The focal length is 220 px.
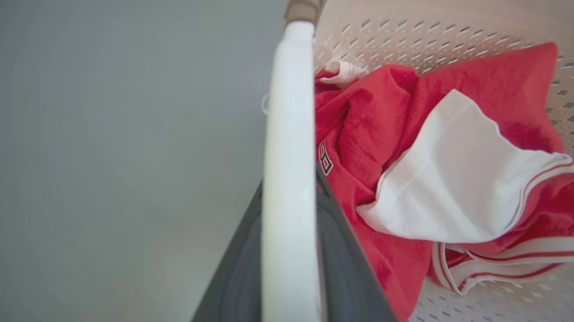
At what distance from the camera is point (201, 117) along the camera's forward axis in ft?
0.70

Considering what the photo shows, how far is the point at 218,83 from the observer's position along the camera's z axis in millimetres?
217

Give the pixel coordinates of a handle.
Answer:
[287,134]

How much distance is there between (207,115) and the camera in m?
0.21

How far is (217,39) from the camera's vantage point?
0.22 meters

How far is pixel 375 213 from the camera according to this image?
0.13 m

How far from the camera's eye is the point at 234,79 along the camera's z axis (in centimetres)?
21.7

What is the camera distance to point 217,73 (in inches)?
8.57
